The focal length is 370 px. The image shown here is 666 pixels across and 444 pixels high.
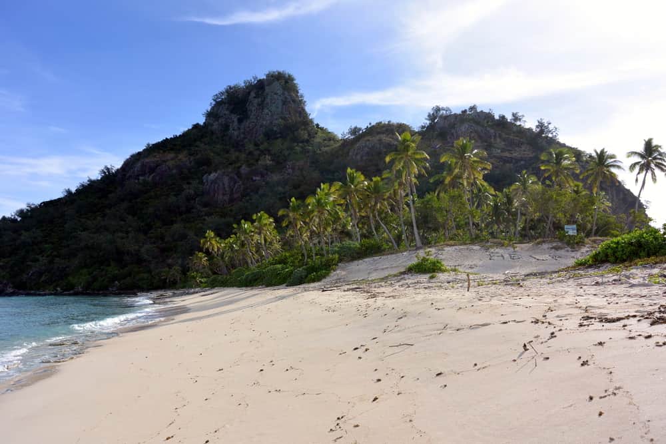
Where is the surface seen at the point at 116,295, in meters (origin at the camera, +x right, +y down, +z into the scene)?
(-42.35, 14.31, 71.31)

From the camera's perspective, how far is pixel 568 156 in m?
43.2

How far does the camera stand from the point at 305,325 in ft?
40.1

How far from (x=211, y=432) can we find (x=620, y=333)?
6.03 m

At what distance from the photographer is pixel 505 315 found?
25.0ft

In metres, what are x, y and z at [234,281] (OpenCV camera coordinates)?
(-14.50, 8.69, 53.53)

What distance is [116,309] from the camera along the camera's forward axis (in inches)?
1465

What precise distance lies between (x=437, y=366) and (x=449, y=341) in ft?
3.50

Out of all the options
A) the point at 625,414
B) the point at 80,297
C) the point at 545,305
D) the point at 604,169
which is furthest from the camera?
the point at 80,297

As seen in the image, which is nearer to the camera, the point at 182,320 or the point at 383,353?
the point at 383,353

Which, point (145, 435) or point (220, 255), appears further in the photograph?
point (220, 255)

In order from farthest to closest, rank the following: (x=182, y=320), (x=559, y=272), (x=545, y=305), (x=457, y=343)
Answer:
1. (x=182, y=320)
2. (x=559, y=272)
3. (x=545, y=305)
4. (x=457, y=343)

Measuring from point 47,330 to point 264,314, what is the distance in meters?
14.4

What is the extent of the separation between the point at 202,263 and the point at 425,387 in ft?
242

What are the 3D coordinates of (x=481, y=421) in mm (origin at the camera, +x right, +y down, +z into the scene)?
(1602, 2153, 3947)

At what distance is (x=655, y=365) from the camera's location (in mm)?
3961

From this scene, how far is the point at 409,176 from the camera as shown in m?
35.0

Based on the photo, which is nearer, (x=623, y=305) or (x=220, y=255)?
(x=623, y=305)

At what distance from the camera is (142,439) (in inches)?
222

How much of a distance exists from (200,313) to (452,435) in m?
23.7

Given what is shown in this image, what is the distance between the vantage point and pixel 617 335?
5.06m

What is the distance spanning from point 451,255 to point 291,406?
23.4 m

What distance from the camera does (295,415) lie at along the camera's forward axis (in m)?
5.32
